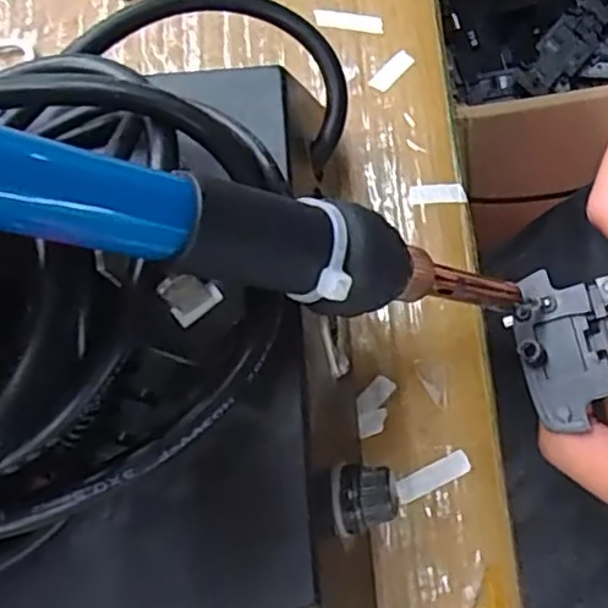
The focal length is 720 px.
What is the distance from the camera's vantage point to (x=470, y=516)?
19.6 cm

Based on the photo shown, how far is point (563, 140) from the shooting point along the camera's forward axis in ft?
2.151

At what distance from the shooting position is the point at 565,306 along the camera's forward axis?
0.668ft

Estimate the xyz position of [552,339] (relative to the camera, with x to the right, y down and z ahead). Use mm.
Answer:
(74, 9, 205)

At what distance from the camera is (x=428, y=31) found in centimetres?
23.0

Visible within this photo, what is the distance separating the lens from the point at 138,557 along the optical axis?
0.512 feet

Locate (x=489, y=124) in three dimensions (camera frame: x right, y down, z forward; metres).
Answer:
(0.178, -0.173, 0.641)

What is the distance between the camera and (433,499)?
0.650 ft

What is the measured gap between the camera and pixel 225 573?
0.502 ft

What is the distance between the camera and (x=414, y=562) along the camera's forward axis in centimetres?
19.7

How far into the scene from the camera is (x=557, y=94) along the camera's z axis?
0.626 metres
